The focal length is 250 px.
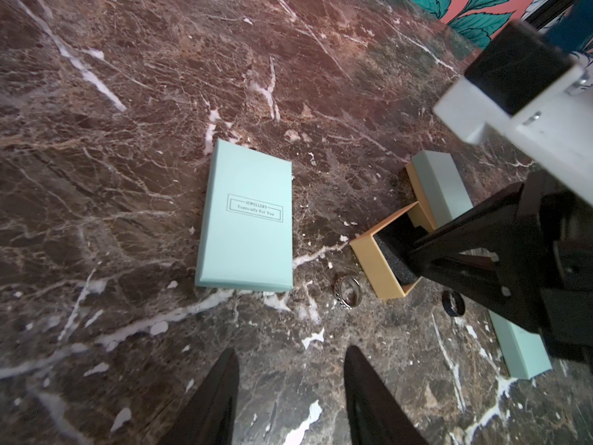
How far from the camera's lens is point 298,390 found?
6.13 inches

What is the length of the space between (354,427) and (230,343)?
81mm

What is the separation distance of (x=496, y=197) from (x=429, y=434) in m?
0.164

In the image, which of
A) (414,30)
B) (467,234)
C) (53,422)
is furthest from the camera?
(414,30)

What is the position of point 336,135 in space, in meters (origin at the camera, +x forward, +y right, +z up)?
(0.251, 0.039, 0.081)

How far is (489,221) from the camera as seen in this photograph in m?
0.149

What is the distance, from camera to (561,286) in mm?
119

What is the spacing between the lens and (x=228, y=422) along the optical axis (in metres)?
0.085

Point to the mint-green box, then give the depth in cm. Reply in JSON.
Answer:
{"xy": [246, 216], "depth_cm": 14.4}

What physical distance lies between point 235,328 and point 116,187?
0.101 metres

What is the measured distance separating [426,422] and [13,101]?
32.3cm

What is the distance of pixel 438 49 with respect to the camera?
48.4cm

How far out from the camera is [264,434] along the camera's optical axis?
0.457ft

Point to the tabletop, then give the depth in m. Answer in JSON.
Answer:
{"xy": [90, 153], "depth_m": 0.140}

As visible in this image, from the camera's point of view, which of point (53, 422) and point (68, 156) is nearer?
point (53, 422)

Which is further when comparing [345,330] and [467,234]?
[345,330]

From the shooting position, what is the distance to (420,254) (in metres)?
0.194

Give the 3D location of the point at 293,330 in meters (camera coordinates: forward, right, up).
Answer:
(0.166, -0.002, -0.065)

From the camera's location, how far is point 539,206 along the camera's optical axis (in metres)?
0.131
